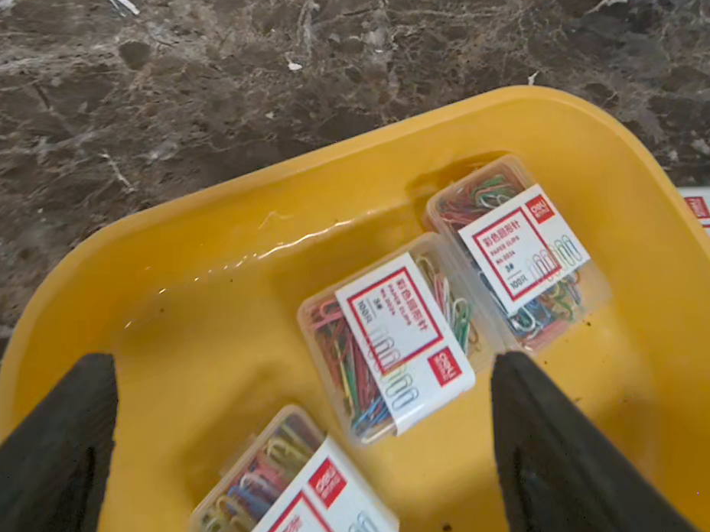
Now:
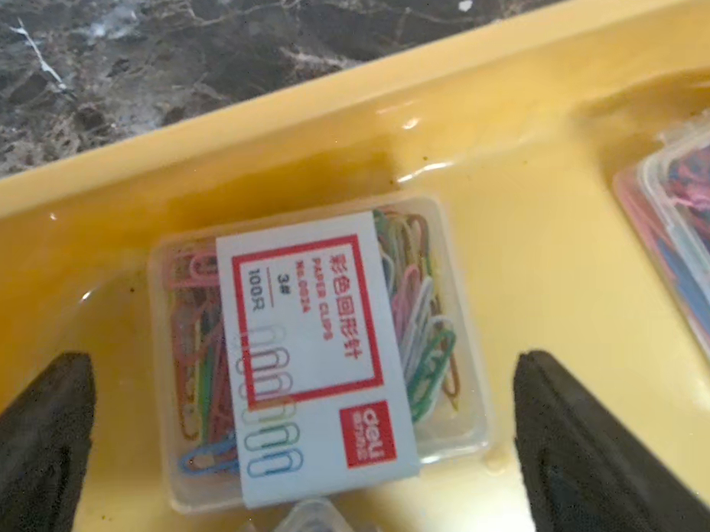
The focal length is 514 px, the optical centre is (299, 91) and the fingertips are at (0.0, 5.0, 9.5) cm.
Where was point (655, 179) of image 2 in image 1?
[434, 209]
